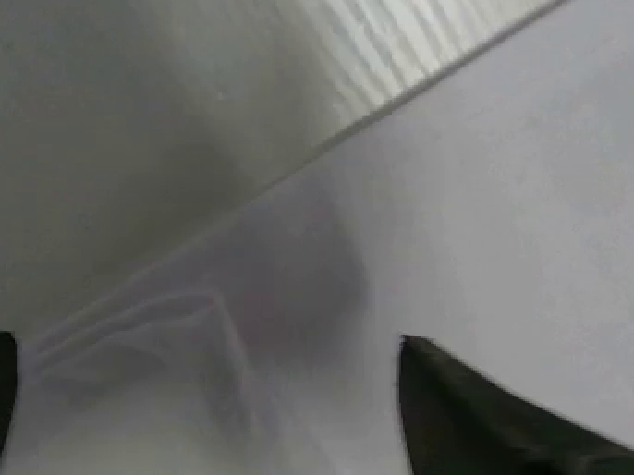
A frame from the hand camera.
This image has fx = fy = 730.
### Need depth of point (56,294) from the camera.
0.160 metres or so.

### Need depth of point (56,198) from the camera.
0.151 metres or so.

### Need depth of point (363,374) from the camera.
0.183 metres or so.

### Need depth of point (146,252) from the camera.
0.159 metres or so.

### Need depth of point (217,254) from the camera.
0.162 metres or so.

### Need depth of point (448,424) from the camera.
0.116 metres or so.

